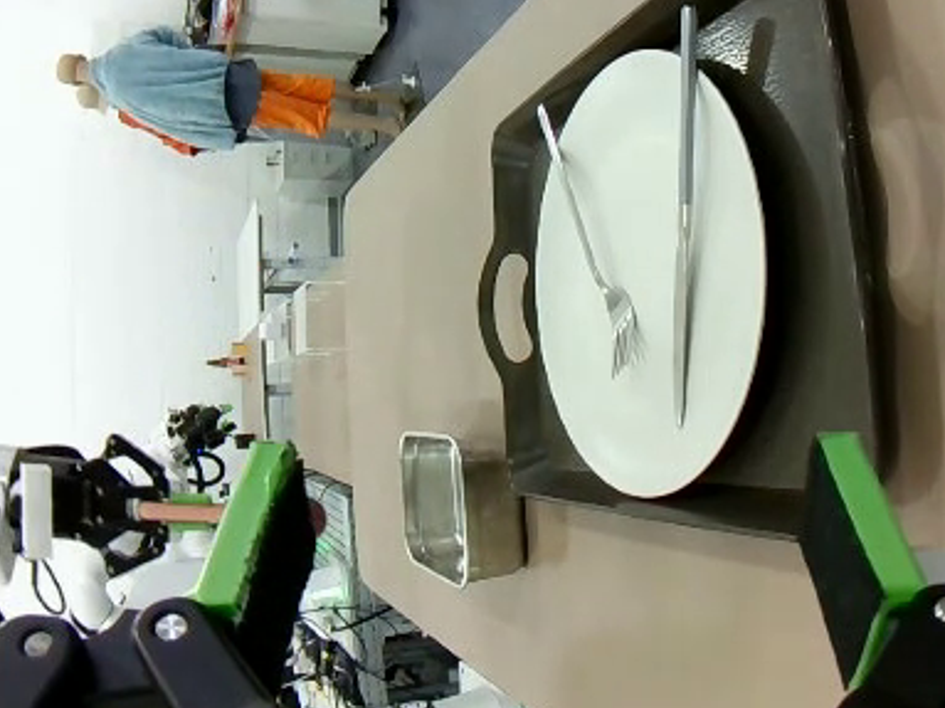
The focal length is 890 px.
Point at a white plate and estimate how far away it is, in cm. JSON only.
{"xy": [618, 139], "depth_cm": 55.1}
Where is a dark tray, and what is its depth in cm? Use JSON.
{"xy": [773, 35], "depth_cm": 44.1}
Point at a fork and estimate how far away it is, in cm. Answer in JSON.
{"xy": [625, 319], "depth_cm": 54.1}
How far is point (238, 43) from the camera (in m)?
3.783
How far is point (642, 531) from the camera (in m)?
0.541
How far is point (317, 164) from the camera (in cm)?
416.8
